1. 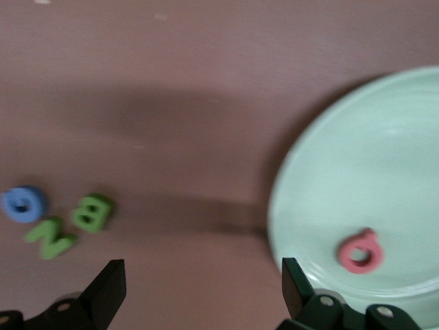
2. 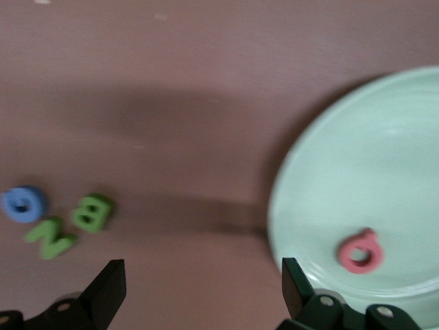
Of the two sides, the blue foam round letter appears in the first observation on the left.
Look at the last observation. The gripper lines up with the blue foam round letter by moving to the left.
